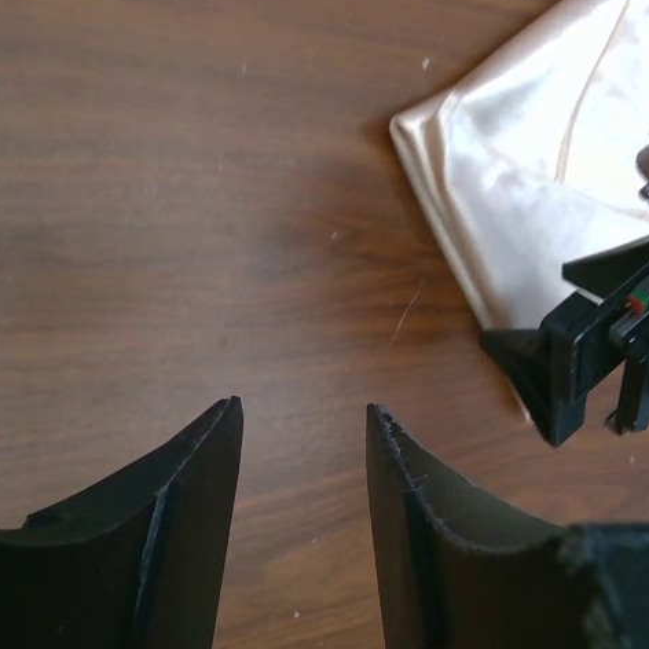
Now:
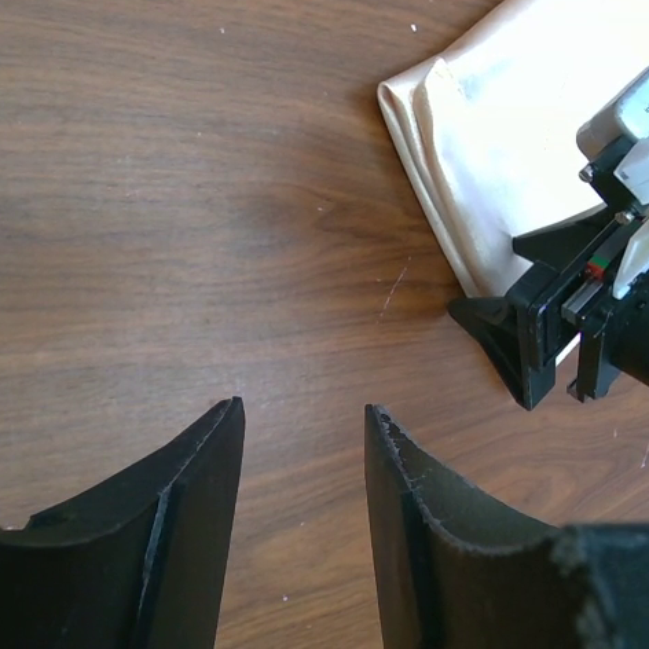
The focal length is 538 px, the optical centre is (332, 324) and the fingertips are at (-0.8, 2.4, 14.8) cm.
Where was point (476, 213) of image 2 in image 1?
[488, 241]
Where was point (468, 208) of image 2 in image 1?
[480, 236]
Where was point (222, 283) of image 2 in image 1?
[240, 306]
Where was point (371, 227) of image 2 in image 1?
[385, 253]
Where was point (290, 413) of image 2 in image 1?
[304, 431]
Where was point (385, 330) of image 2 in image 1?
[397, 352]
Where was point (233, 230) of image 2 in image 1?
[251, 255]
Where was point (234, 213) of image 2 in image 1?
[252, 239]
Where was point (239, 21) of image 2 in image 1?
[259, 61]
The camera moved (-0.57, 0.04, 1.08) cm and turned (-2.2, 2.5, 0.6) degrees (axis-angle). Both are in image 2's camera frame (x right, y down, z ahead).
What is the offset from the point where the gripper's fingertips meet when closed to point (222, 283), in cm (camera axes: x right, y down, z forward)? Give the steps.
Match in image 1: (240, 306)
Lens distortion: small
With the camera's turn undone = (240, 306) rotated by (2.2, -2.5, -0.6) degrees = (215, 286)
Shift in x = 215 - 222 = -7 px, too small to triangulate
Depth by eye ~ 26.4 cm
Right of the camera = (x - centre x) * depth / focal length = (222 - 332) * 26.4 / 538 = -5.4 cm
Down from the camera = (y - centre y) * depth / focal length = (283 - 324) * 26.4 / 538 = -2.0 cm
Offset = (right, down, depth) - fingertips = (-5.4, -2.0, 26.4) - (-0.8, 2.4, 14.8) = (-4.6, -4.4, 11.6) cm
If I closed now, would that point be between the fingertips? no
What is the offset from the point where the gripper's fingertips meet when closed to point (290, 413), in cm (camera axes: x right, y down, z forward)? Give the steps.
Match in image 1: (304, 431)
Lens distortion: small
With the camera's turn undone = (304, 431) rotated by (2.2, -2.5, -0.6) degrees = (282, 410)
Shift in x = 282 - 290 = -8 px, too small to triangulate
Depth by eye ~ 29.6 cm
Right of the camera = (x - centre x) * depth / focal length = (290 - 332) * 29.6 / 538 = -2.3 cm
Down from the camera = (y - centre y) * depth / focal length = (413 - 324) * 29.6 / 538 = 4.9 cm
Offset = (right, down, depth) - fingertips = (-2.3, 4.9, 29.6) - (-0.8, 2.4, 14.8) = (-1.5, 2.5, 14.8) cm
If I closed now, would that point be between the fingertips? no
